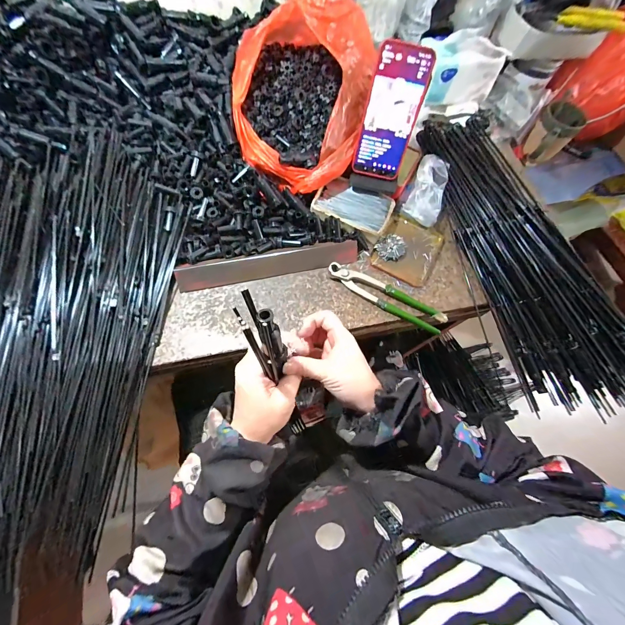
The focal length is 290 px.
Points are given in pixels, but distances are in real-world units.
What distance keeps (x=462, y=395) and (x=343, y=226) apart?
3.062ft

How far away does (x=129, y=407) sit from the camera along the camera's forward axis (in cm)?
38.5

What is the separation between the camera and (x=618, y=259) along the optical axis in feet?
3.672

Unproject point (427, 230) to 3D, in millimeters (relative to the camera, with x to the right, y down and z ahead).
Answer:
(210, -150, 525)

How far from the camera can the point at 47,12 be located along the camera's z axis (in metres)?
0.482

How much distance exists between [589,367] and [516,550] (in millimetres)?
352

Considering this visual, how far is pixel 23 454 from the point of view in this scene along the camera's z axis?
34.9 centimetres

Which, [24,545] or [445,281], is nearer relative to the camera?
[24,545]

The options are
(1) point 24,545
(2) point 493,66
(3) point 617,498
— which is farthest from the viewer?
(2) point 493,66

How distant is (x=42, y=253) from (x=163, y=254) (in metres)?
0.164

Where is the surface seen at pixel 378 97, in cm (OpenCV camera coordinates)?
(9.5, -31.2, 41.7)

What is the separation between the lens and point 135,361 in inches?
15.69

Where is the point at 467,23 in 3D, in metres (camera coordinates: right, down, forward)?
(0.306, -0.570, 0.569)

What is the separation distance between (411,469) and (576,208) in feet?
3.639

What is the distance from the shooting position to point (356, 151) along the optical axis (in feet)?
1.516

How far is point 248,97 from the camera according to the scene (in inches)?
18.00

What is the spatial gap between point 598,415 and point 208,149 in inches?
28.06

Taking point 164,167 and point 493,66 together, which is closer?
point 164,167

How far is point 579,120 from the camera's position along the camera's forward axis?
2.021ft

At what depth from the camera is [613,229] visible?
41.41 inches

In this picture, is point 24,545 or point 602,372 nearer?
point 24,545

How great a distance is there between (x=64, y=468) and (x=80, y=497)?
0.040 meters

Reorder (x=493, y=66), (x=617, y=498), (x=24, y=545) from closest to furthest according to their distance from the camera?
(x=617, y=498), (x=24, y=545), (x=493, y=66)
